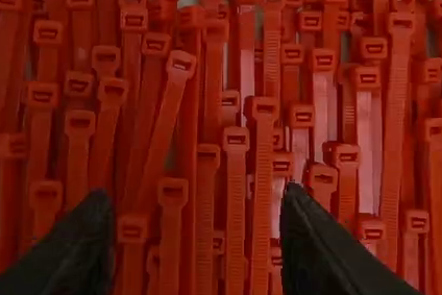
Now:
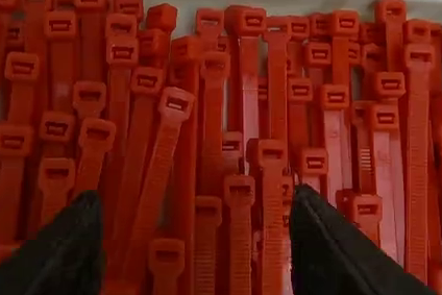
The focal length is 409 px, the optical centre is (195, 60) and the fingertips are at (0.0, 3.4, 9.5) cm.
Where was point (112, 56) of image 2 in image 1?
[124, 23]
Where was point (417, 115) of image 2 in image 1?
[397, 76]
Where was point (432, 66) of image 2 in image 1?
[412, 32]
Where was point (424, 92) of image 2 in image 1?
[405, 55]
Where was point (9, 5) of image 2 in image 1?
out of view
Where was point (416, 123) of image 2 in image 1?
[396, 83]
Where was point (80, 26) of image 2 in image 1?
out of view
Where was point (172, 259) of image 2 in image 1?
[177, 194]
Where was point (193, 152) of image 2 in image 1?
[196, 106]
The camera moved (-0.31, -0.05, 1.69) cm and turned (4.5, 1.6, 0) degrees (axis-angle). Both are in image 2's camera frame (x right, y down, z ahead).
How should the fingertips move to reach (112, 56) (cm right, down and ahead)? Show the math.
Same point in image 1: (124, 23)
Lens distortion: small
Corrected for the turn = (124, 23) rotated by (-4.5, -1.6, 0) degrees = (112, 55)
Parallax in y = 55 - 56 = -1 px, too small to triangulate
Estimated depth ~ 11.7 cm
Right of the camera = (x - centre x) * depth / focal length = (112 - 195) * 11.7 / 409 = -2.4 cm
Down from the camera = (y - centre y) * depth / focal length = (56 - 60) * 11.7 / 409 = -0.1 cm
From the fingertips = (right, down, depth) - fingertips = (-2.4, -0.1, 11.7) - (0.0, 3.4, 9.5) = (-2.4, -3.5, 2.2) cm
Between the fingers? no
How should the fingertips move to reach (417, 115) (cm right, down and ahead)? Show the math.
Same point in image 1: (397, 76)
Lens distortion: small
Corrected for the turn = (397, 76) rotated by (-4.5, -1.6, 0) degrees = (384, 108)
Parallax in x = 384 - 417 = -33 px
Pixels from centre = 384 - 195 = 189 px
Depth = (focal length * move right - pixels from centre * move ahead) / parallax = (409 * (-0.31) - 189 * 1.69) / (-33) = (-126.79 - 319.41) / (-33) = -446.2 / (-33) = 13.5 cm
Right of the camera = (x - centre x) * depth / focal length = (417 - 195) * 13.5 / 409 = 7.3 cm
Down from the camera = (y - centre y) * depth / focal length = (115 - 60) * 13.5 / 409 = 1.8 cm
From the fingertips = (right, down, depth) - fingertips = (7.3, 1.8, 13.5) - (0.0, 3.4, 9.5) = (7.3, -1.6, 4.0) cm
Between the fingers? no
